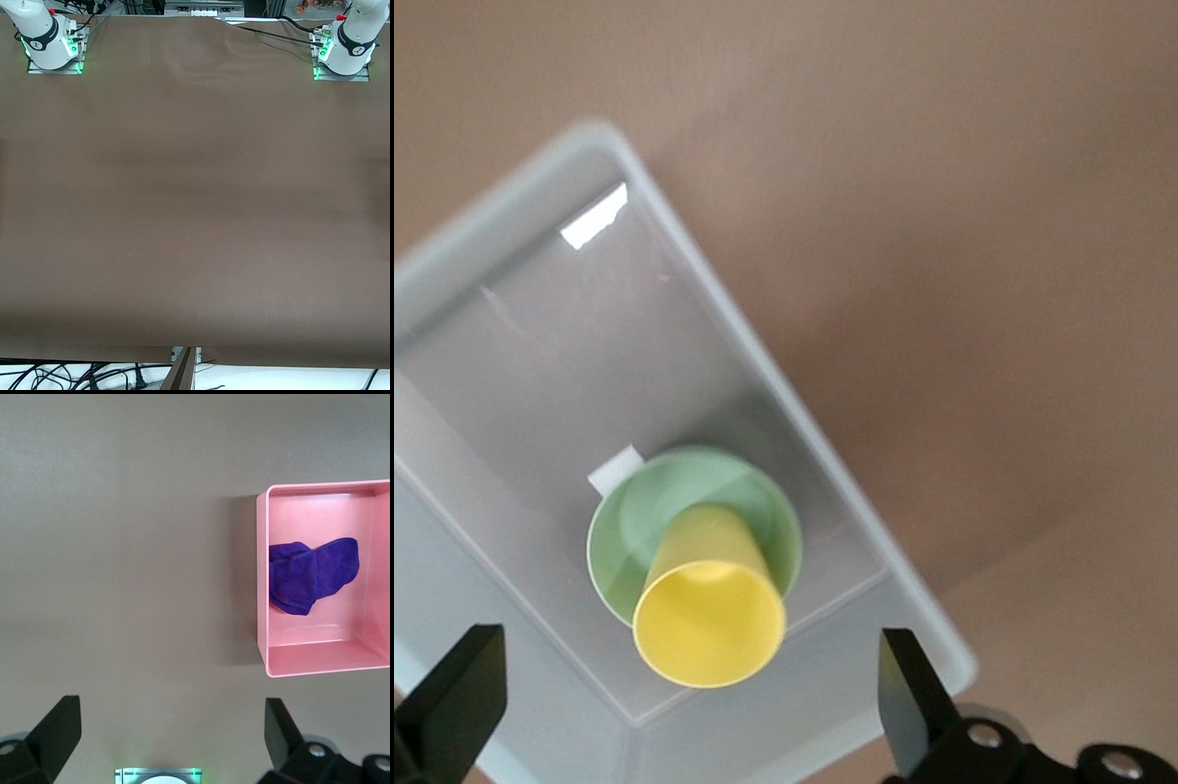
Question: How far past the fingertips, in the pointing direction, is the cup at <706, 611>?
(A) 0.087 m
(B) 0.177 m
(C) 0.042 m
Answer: B

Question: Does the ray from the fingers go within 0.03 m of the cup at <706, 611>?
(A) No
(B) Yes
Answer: A

